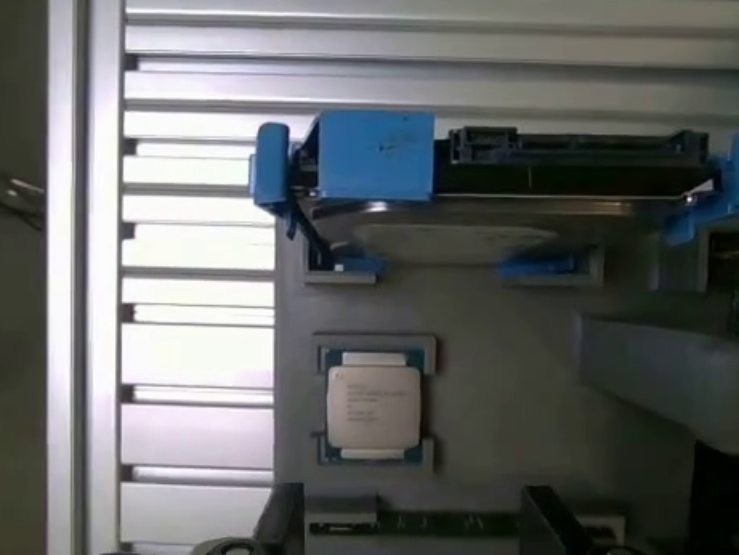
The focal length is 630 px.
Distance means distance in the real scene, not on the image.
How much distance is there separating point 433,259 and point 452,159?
129mm

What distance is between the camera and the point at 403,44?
1.002 feet

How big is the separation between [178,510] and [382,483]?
103mm

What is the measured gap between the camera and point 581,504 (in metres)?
0.29

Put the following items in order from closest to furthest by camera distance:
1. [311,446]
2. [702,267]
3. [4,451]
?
[702,267] < [311,446] < [4,451]

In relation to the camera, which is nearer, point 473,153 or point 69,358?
point 473,153

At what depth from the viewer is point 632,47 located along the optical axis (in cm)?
30.4

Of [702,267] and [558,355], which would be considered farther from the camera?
[558,355]

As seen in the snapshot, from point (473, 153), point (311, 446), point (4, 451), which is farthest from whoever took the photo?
point (4, 451)

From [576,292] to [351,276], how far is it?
0.360ft

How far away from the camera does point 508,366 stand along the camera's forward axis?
0.967 feet

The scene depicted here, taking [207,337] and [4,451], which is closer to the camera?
[207,337]

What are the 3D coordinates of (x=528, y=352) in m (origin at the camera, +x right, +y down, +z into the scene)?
(0.074, 0.035, 0.295)

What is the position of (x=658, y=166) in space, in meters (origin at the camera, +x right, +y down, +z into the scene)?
(0.067, -0.026, 0.149)

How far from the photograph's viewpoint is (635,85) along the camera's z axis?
0.30 metres

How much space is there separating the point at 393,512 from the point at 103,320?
0.17 m

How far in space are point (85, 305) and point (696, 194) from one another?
27.1 centimetres

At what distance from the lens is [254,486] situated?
0.30 meters

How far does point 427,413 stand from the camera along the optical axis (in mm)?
294

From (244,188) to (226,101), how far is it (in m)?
0.04

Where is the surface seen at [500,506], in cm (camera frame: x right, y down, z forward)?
(6.3, 10.9, 29.4)

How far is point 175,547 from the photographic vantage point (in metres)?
0.30

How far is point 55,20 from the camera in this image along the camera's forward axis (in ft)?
1.00
